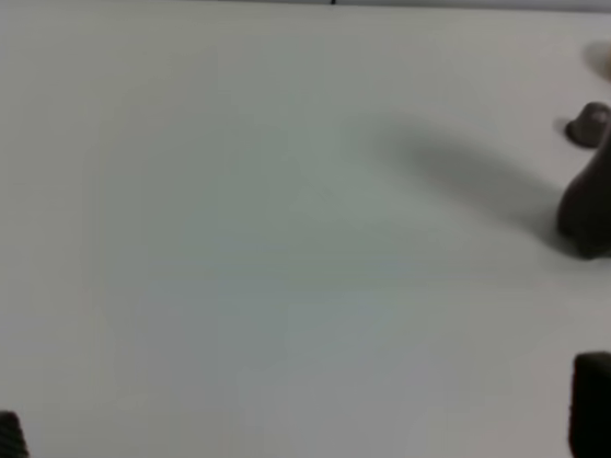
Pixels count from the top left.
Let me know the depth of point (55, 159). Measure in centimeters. 47 cm
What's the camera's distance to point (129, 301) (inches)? 15 in
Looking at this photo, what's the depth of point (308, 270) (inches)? 16 in
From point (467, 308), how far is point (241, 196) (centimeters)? 17 cm
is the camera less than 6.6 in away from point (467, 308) No
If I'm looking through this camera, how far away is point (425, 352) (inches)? 15 in
